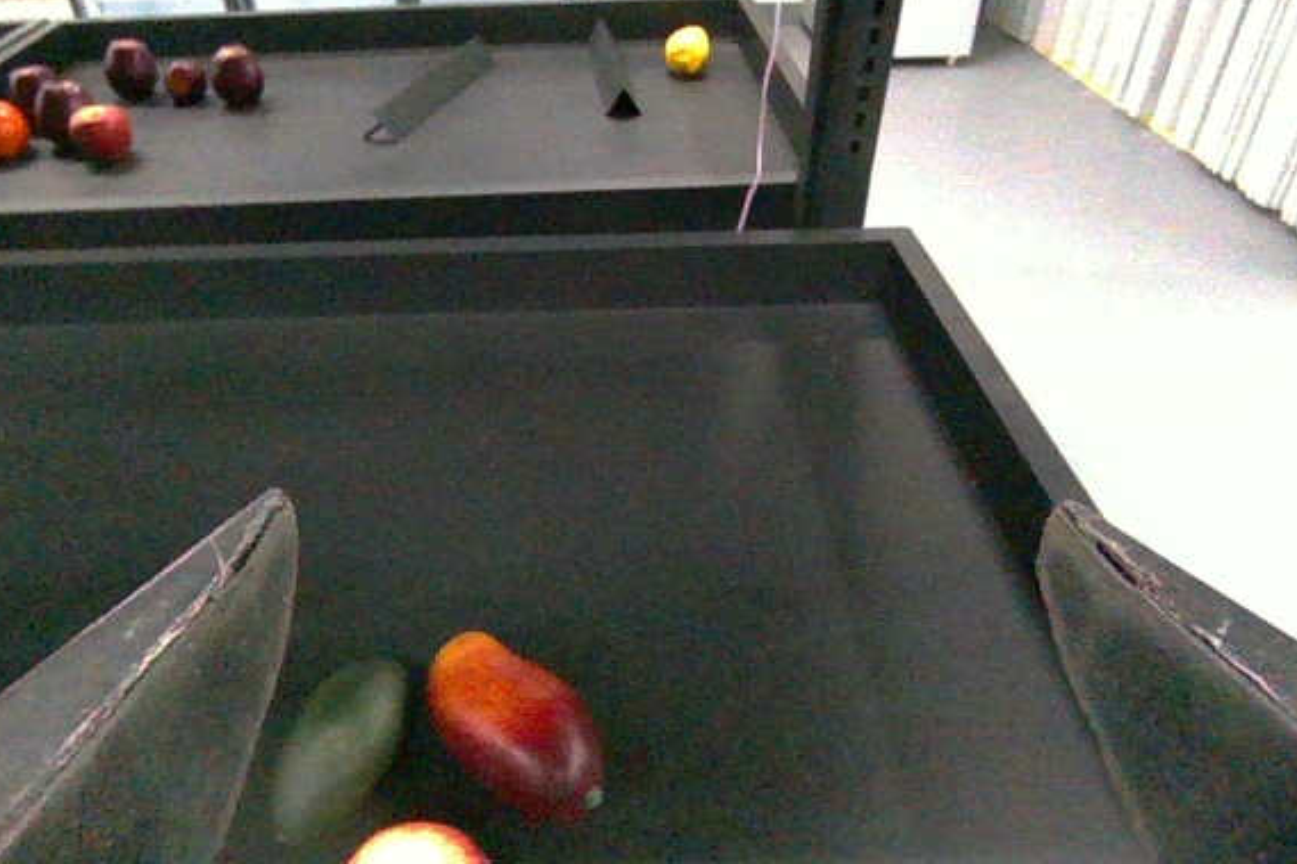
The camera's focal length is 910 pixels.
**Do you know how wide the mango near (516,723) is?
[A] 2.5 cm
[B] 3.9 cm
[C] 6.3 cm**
C

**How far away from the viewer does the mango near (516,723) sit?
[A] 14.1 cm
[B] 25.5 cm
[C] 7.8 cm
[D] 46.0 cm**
D

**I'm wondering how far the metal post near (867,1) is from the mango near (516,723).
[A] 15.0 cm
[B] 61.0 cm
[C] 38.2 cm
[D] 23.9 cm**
B

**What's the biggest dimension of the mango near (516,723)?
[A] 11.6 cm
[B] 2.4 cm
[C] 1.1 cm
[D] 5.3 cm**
A

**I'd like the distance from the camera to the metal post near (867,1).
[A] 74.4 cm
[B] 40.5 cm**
A

